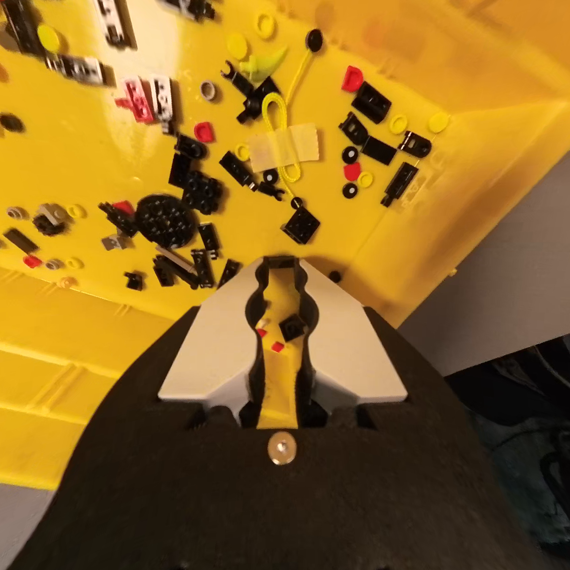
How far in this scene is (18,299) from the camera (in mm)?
149

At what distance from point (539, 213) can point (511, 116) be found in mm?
86

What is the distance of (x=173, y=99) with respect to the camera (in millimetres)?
108

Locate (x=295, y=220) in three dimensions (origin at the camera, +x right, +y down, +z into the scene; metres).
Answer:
(0.006, -0.036, 0.134)

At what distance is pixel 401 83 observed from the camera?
103mm

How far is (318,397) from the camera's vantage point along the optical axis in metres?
0.074

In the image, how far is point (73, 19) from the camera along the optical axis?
3.74 inches

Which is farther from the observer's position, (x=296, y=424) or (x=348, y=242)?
(x=296, y=424)

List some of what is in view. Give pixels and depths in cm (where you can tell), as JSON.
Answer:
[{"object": "black square plate", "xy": [301, 224], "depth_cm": 13.5}, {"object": "yellow tray", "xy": [92, 333], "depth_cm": 15.3}, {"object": "yellow string", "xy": [282, 145]}, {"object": "black round plate", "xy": [166, 221], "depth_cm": 13.6}, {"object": "small black plate", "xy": [280, 261], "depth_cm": 14.9}, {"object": "small black studded brick", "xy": [291, 327], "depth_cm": 17.9}]

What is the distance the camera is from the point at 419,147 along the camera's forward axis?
11.4 centimetres

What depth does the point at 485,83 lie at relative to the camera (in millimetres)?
80

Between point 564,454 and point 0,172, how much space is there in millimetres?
1805

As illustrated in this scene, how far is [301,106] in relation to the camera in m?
0.109

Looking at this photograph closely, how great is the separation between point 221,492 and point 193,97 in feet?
0.464

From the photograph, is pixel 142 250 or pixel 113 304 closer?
pixel 142 250

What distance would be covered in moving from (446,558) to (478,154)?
12.0cm

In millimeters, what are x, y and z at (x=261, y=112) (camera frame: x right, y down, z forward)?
(-11, -79, 110)

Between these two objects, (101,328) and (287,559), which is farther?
(101,328)
